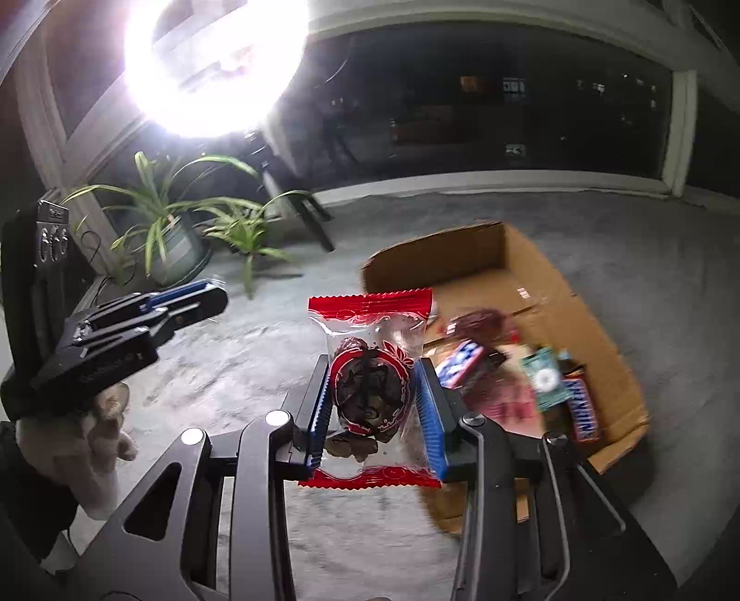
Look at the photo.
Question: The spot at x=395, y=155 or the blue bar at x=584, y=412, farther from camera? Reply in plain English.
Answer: Checking the spot at x=395, y=155 against the blue bar at x=584, y=412, the farther from the camera turns out to be the spot at x=395, y=155.

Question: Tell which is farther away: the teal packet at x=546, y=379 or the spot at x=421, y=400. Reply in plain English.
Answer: Between the teal packet at x=546, y=379 and the spot at x=421, y=400, the greater distance from the camera belongs to the teal packet at x=546, y=379.

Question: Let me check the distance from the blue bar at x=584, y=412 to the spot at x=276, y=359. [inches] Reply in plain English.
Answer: distance from the blue bar at x=584, y=412 to the spot at x=276, y=359 is roughly 12.1 inches

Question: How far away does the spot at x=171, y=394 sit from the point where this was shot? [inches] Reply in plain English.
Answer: The spot at x=171, y=394 sits 11.1 inches from the camera.

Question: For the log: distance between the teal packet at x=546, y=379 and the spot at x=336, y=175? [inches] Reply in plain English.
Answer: A string stretched from the teal packet at x=546, y=379 to the spot at x=336, y=175 would measure 18.0 inches.

